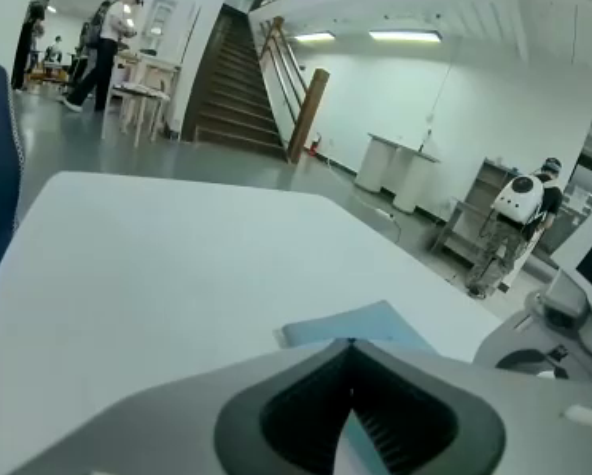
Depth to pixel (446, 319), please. Roughly 0.310 meters
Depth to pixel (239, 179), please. Roughly 1.836 meters
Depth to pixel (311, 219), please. Roughly 0.495 meters
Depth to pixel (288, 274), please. Roughly 0.312 meters
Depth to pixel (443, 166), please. Roughly 2.544 meters
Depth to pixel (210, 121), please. Roughly 2.577 meters
